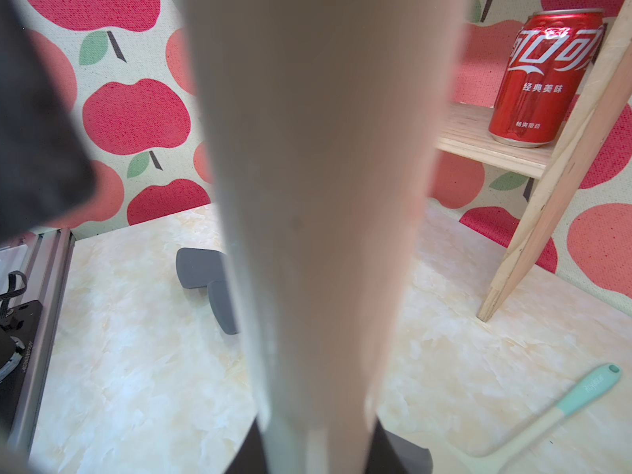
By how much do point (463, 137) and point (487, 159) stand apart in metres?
0.045

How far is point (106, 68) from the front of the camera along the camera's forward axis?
1.529ft

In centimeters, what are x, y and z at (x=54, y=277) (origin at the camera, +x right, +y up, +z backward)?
(-44.8, -6.3, -44.9)

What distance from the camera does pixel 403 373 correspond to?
1.073ft

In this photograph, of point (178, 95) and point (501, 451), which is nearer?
point (501, 451)

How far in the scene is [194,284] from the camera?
15.40 inches

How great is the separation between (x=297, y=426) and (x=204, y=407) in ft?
0.947

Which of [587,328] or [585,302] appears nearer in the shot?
[587,328]

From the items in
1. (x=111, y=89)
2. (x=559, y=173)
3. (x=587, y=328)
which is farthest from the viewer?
(x=111, y=89)

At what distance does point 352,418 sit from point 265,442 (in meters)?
0.022

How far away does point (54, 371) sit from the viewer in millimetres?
326

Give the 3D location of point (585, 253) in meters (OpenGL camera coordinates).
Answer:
(0.435, -0.024, -0.435)

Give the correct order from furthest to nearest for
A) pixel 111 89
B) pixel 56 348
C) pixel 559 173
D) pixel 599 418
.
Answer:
pixel 111 89 > pixel 56 348 > pixel 599 418 > pixel 559 173

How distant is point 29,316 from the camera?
378mm

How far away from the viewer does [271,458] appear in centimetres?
6.2

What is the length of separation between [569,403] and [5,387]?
629 mm

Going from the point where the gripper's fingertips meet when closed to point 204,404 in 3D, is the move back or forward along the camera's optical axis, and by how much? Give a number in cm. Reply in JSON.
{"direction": "forward", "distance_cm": 20.3}

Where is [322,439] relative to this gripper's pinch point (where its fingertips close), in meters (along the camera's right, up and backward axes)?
(0.002, -0.001, 0.026)

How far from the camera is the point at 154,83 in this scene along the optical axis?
1.673ft

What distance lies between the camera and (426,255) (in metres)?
0.497

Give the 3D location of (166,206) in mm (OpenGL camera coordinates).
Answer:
(-365, 70, -640)

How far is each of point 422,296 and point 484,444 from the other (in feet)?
0.594

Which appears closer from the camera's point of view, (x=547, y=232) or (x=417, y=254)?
(x=547, y=232)

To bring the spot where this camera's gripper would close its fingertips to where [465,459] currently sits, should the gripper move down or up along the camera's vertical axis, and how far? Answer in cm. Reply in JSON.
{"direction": "down", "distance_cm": 15.2}

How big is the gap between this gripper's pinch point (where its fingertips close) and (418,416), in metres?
0.261

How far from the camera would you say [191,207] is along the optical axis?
670 mm

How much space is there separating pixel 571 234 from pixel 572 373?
224mm
